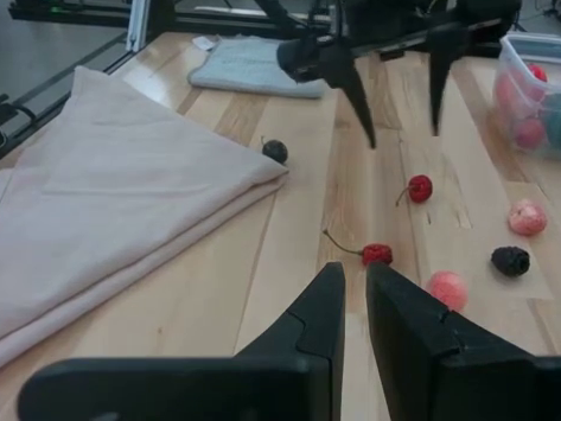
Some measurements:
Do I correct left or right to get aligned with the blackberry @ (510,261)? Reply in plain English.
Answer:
With respect to the fingers, the blackberry @ (510,261) is located on the right.
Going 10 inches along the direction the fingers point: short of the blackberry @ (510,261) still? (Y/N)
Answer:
N
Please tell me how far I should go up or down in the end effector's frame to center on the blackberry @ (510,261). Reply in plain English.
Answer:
In gripper coordinates, the vertical correction needed to align with the blackberry @ (510,261) is 3.1 inches down.
